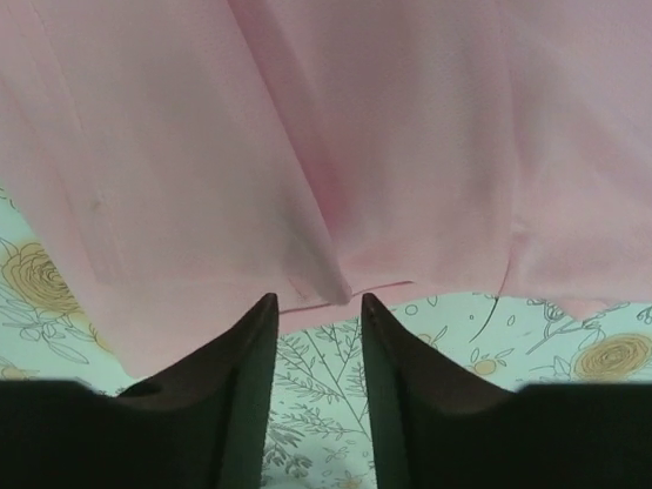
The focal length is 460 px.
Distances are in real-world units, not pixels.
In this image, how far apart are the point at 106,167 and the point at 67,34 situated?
0.041 metres

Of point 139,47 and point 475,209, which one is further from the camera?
point 475,209

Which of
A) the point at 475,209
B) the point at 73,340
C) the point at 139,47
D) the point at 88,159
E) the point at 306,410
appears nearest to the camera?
the point at 139,47

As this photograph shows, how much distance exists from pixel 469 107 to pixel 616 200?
7.3 centimetres

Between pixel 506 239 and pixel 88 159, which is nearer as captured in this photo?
pixel 88 159

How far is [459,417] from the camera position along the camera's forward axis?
44 millimetres

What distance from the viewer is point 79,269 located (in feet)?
0.590

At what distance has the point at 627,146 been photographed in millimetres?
158

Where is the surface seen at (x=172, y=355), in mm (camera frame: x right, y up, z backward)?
(-70, -51, -210)

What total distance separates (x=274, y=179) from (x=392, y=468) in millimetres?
103

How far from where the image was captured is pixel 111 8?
12.2 centimetres

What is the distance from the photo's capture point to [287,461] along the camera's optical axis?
0.291 meters

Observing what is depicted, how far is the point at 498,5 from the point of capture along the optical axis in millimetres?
128

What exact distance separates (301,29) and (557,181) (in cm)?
10.5

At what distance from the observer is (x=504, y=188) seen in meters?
0.168

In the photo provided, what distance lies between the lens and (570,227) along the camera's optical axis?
0.590ft

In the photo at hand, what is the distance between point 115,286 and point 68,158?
54 millimetres

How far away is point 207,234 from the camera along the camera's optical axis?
0.534 ft

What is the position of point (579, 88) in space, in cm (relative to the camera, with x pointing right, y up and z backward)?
(8.0, 4.9, -14.5)

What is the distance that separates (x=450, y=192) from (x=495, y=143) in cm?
2.2

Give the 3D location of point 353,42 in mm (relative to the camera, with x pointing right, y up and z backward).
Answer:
(8, 58, -133)

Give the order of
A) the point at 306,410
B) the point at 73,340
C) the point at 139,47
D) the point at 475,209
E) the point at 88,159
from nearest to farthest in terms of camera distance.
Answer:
the point at 139,47 < the point at 88,159 < the point at 475,209 < the point at 73,340 < the point at 306,410
